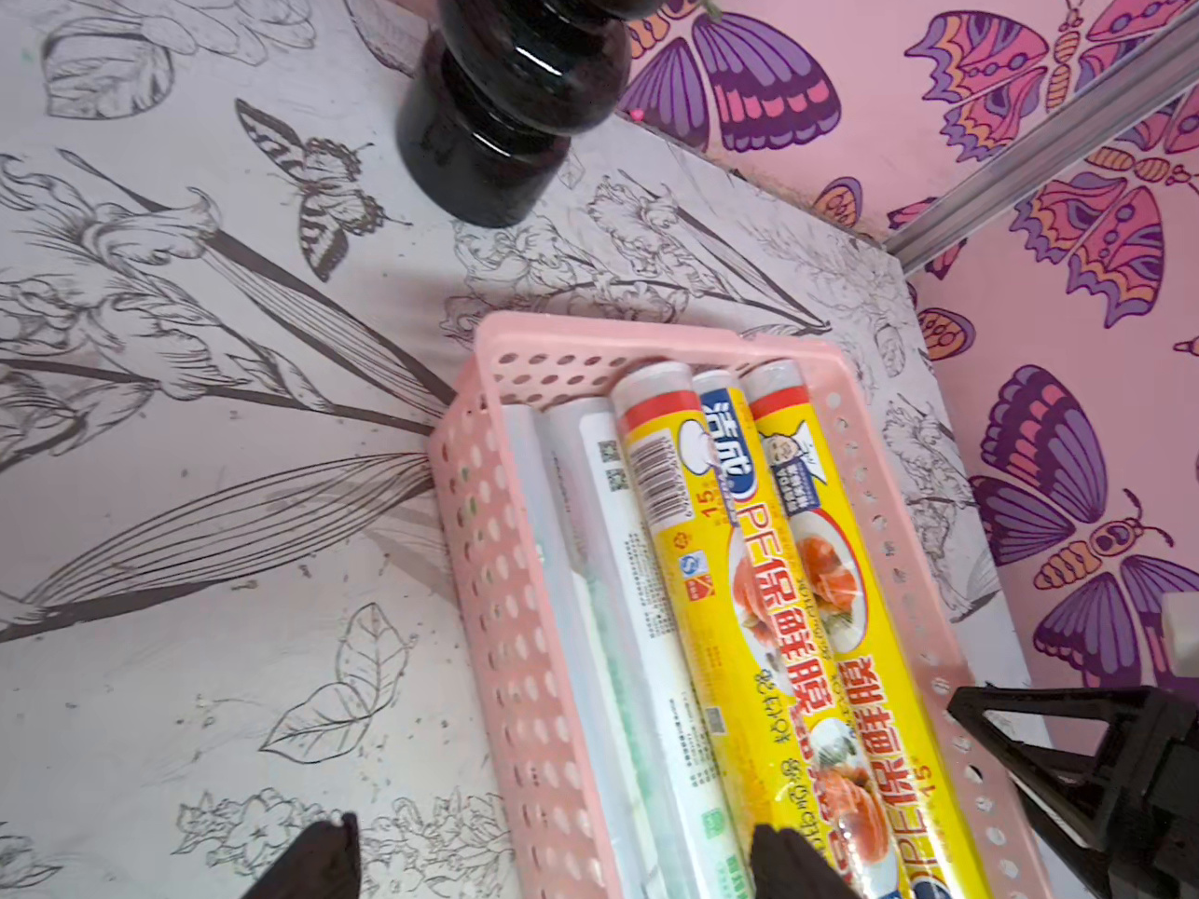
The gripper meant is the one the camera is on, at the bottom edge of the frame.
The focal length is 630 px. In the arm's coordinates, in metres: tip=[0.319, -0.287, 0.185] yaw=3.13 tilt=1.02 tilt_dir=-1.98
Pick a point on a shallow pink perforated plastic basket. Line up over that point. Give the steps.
Shallow pink perforated plastic basket: pixel (541, 359)
Spot straight below the gripper: (308, 834)
Error right in the image ≈ 0.046 m
Error up in the image ≈ 0.161 m
Image right, in the arm's axes = (cos(yaw), sin(yaw)) = (cos(3.13), sin(3.13)) = (-1.000, 0.012)
Image up, in the arm's axes = (-sin(yaw), cos(yaw)) = (-0.012, -1.000)
Move = error right * image right + error up * image up = 0.046 * (-1.000, 0.012) + 0.161 * (-0.012, -1.000) = (-0.048, -0.160) m
Goal = tip + move = (0.319, -0.287) + (-0.048, -0.160) = (0.271, -0.447) m
Length of the move = sqrt((-0.048)^2 + (-0.160)^2) = 0.167 m
Lined up before moving (within 0.02 m)? 0.167 >= 0.02, so no
